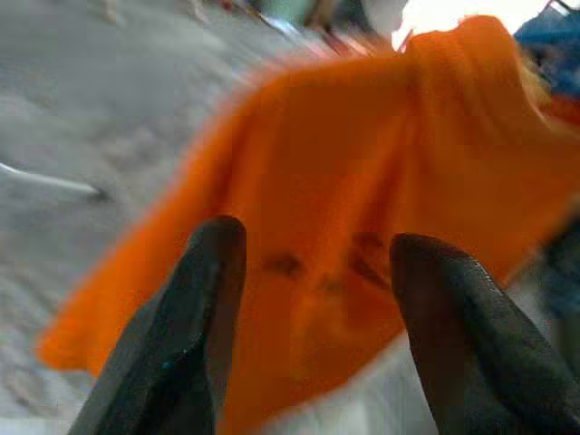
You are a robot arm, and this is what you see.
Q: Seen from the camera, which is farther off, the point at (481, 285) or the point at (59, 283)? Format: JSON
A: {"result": "point at (59, 283)"}
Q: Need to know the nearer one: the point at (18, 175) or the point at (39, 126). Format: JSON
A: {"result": "point at (18, 175)"}
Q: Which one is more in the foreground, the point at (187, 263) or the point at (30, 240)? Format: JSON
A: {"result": "point at (187, 263)"}
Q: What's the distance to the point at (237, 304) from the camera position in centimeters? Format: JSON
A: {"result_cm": 8.4}
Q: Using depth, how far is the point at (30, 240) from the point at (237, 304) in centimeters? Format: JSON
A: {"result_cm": 90.1}
